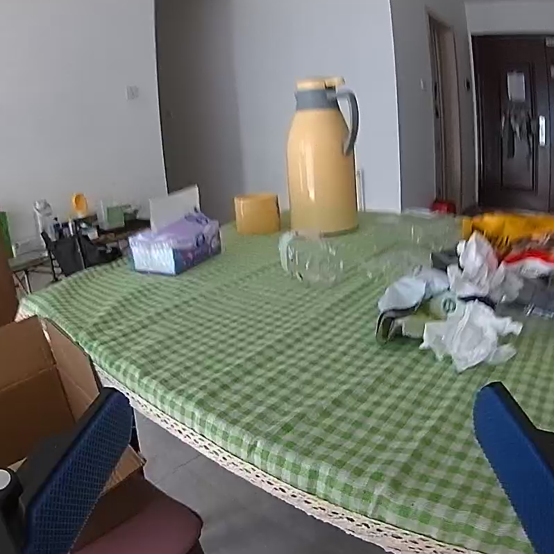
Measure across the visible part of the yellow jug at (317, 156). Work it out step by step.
Actual size ≈ 13.3 cm
Edge pixels: (286, 156), (354, 157)
Size in the image = √((354 − 286)² + (157 − 156)²) = 68 px
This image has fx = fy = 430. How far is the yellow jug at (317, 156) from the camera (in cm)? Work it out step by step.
Depth = focal length × actual size / size in the image = 430 × 13.3 / 68 = 84.1 cm
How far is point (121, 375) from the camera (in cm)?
38.0
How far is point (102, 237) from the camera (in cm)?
217.7
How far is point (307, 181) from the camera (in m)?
0.815
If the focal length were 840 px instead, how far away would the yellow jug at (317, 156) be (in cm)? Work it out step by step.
Depth = focal length × actual size / size in the image = 840 × 13.3 / 68 = 164.3 cm
